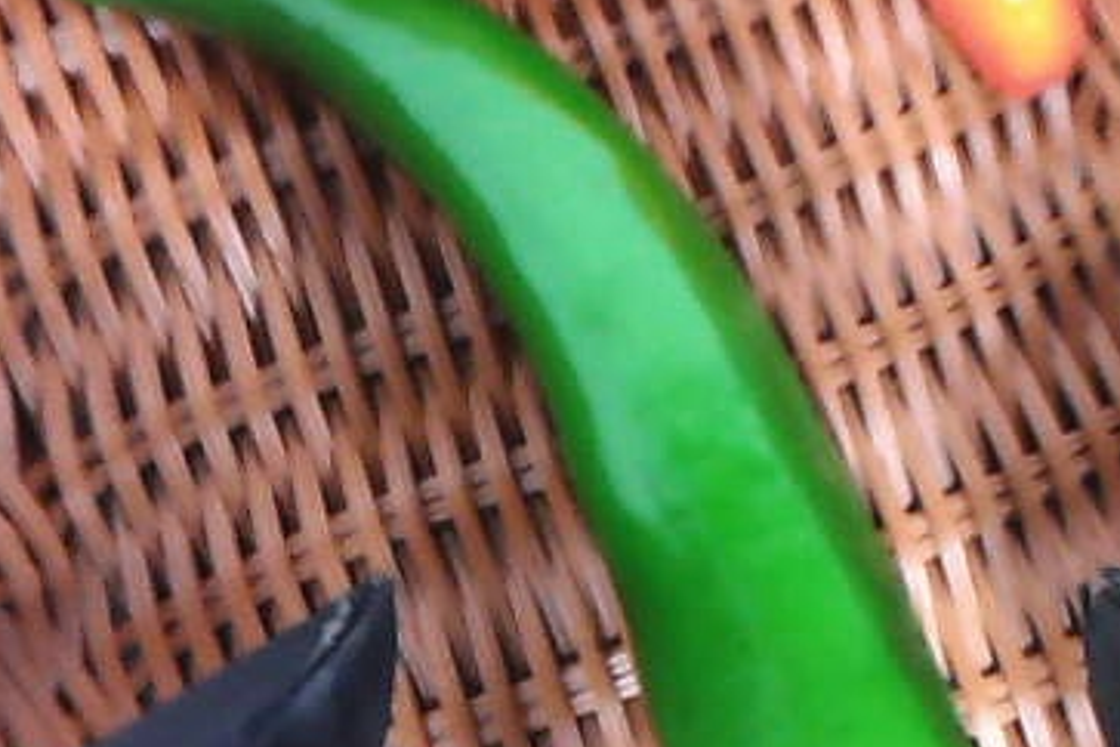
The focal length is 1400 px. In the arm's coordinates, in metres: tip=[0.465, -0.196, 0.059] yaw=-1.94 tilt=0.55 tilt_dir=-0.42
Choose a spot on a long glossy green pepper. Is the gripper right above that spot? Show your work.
Long glossy green pepper: pixel (698, 492)
Going straight down, the gripper lands at: (747, 621)
Gap right in the picture ≈ -0.005 m
Gap up in the picture ≈ 0.013 m
Picture right, in the arm's axes = (cos(yaw), sin(yaw)) = (cos(-1.94), sin(-1.94)) = (-0.361, -0.933)
Picture up, in the arm's axes = (-sin(yaw), cos(yaw)) = (0.933, -0.361)
Move = gap right × picture right + gap up × picture up = -0.005 × (-0.361, -0.933) + 0.013 × (0.933, -0.361) = (0.014, 0.000) m
Target = tip + move = (0.465, -0.196) + (0.014, 0.000) = (0.479, -0.196) m
Length of the move = √(0.014² + 0.000²) = 0.014 m
Lined up (within 0.02 m)? 0.014 < 0.02, so yes
